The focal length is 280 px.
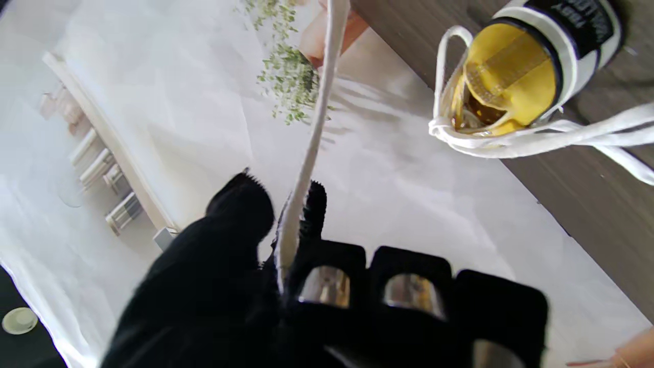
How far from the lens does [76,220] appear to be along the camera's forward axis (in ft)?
2.217

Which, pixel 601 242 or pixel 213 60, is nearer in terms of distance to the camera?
pixel 601 242

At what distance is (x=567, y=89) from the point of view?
0.143 meters

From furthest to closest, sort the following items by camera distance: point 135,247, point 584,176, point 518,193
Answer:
point 135,247 > point 518,193 > point 584,176

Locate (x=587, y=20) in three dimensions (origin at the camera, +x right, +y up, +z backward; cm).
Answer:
(12.7, 8.4, -12.8)

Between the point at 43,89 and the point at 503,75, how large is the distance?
0.956 metres

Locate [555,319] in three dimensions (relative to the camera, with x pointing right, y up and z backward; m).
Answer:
(0.383, -0.194, -0.441)

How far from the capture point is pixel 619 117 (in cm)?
15.1

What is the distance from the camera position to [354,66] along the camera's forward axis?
47.5 cm

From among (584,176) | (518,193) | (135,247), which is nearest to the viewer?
(584,176)

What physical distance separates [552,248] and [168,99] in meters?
0.768

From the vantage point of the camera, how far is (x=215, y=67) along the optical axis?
0.565 meters

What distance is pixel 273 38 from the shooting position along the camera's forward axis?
20.21 inches

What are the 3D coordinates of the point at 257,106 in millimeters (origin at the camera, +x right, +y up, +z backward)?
(-116, 182, -549)

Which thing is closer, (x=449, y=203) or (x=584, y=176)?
(x=584, y=176)

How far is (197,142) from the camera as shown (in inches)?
23.44

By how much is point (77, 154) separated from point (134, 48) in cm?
28.6

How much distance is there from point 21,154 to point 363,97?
88.3 cm

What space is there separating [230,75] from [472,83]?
510 millimetres

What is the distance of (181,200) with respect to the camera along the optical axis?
607 mm

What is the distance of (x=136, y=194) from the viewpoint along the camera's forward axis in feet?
2.006

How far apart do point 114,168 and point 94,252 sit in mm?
211

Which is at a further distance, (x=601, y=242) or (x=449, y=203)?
(x=449, y=203)
